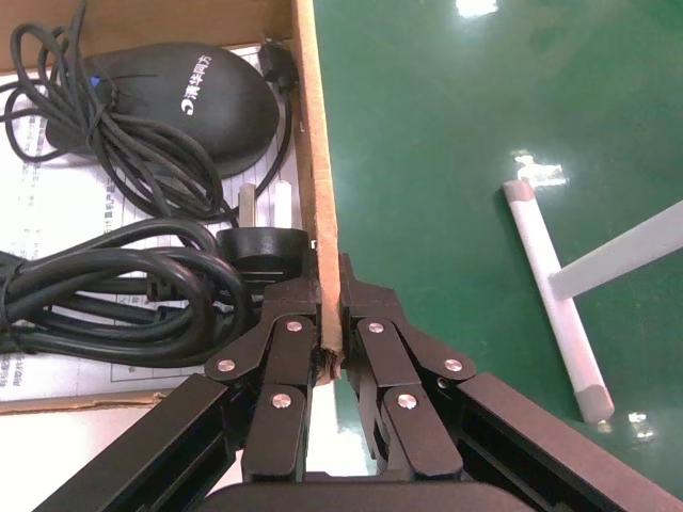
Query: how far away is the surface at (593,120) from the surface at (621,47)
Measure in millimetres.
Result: Approx. 247 mm.
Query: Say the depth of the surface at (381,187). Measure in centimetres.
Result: Approx. 99.1 cm.
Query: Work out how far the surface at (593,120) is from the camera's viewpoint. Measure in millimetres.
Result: Approx. 1133 mm.
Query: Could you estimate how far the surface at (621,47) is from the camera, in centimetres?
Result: Approx. 122.0 cm.
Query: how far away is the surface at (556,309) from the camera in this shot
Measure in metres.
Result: Approx. 0.935 m.
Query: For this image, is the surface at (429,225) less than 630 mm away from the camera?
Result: Nope.
